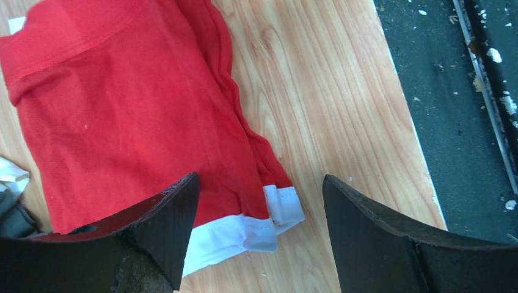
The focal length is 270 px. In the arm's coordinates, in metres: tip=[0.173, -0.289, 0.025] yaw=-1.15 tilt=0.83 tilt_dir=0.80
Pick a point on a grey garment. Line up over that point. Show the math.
Grey garment: at (16, 222)
Where the gripper would land: (261, 179)
Gap right in the image ~ -0.227 m
Gap up in the image ~ -0.060 m
Image right, in the arm's axes = (cos(yaw), sin(yaw)) = (cos(-1.15), sin(-1.15)) = (0.408, -0.913)
Image up, in the arm's axes = (-sin(yaw), cos(yaw)) = (0.913, 0.408)
Move = gap right * image right + gap up * image up = -0.227 * (0.408, -0.913) + (-0.060) * (0.913, 0.408) = (-0.147, 0.183) m
New position = tip + move = (0.173, -0.289) + (-0.147, 0.183) = (0.026, -0.106) m
Distance to move = sqrt((-0.147)**2 + 0.183**2) = 0.235 m
Already lined up (within 0.02 m)? 0.235 >= 0.02, so no
